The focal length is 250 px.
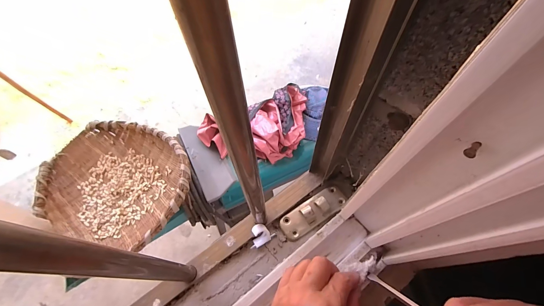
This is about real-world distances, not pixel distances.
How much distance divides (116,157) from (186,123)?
0.82m

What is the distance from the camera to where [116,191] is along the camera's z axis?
746 mm

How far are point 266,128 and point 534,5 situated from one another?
70.3cm

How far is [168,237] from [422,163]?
1.35 m

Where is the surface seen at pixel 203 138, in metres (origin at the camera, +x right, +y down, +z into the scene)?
(-0.213, -0.046, 0.779)

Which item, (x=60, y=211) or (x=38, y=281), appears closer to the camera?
(x=60, y=211)

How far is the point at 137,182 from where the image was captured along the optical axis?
29.65 inches

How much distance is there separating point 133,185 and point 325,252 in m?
0.64

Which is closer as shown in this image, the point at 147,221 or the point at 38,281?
the point at 147,221

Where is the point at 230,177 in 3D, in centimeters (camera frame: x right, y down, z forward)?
(-12.5, 7.2, 75.2)

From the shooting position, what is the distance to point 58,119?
165.2cm

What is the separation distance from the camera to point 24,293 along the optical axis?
47.46 inches

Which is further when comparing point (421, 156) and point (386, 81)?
point (386, 81)

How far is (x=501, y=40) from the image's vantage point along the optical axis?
94 mm

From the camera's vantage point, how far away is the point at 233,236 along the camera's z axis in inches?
13.40

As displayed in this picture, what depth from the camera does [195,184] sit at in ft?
2.34

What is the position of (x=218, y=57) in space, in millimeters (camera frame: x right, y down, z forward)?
(-22, -38, 101)

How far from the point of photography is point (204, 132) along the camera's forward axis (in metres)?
0.79

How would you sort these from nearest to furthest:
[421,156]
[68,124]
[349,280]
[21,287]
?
1. [421,156]
2. [349,280]
3. [21,287]
4. [68,124]

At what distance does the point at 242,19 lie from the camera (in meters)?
1.79

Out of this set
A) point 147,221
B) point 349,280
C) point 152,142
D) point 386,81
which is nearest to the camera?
point 386,81

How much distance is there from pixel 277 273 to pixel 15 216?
616mm

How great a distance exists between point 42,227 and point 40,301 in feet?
2.93
